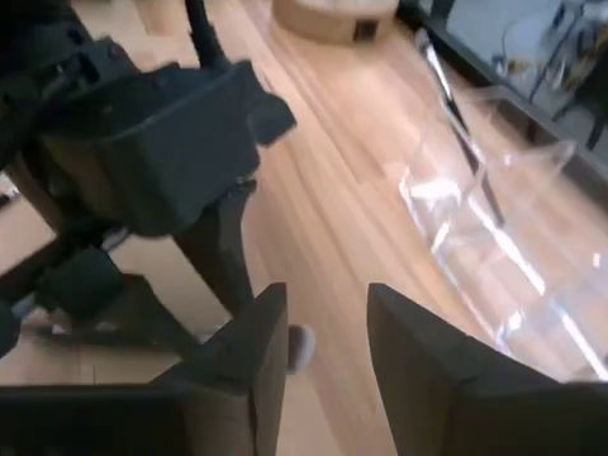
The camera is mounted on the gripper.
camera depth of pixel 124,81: 13.4cm
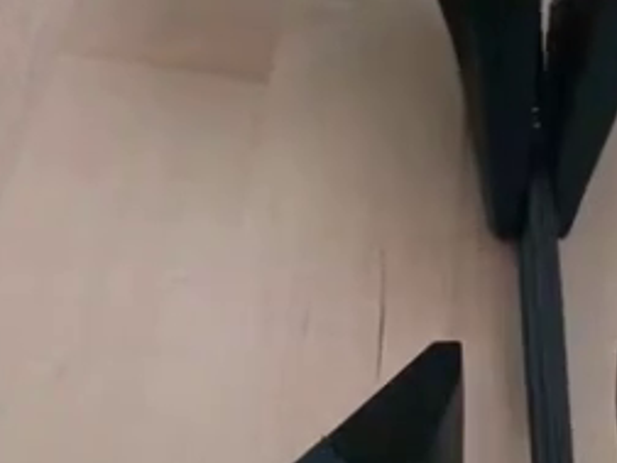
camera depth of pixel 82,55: 18.8cm
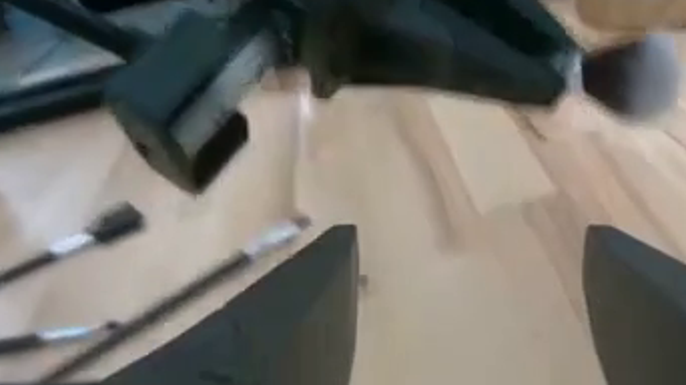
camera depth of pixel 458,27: 19.3cm
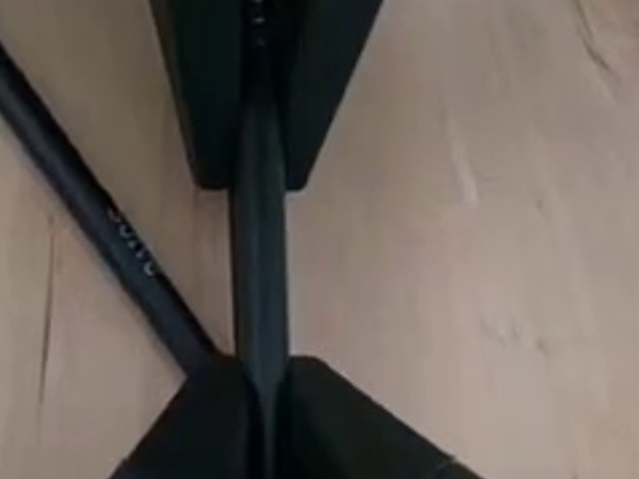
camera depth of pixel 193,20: 10.4cm
